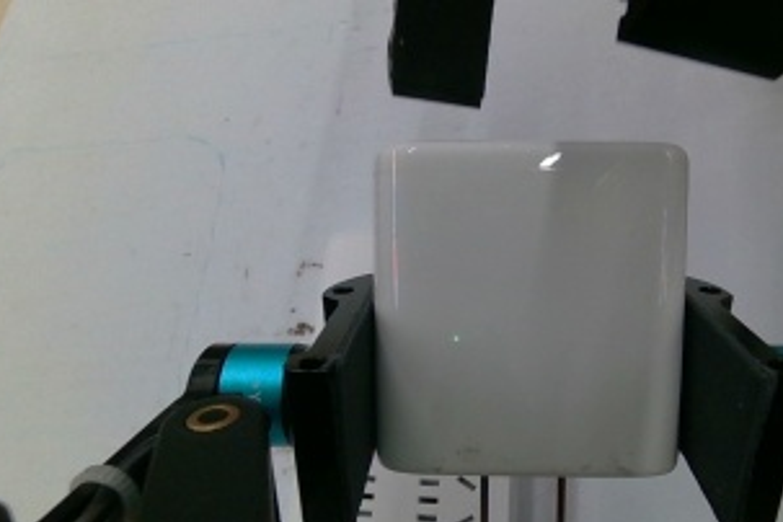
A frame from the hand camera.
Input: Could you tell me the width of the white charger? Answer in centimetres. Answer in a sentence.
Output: Side to side, the width of the white charger is about 4.8cm.
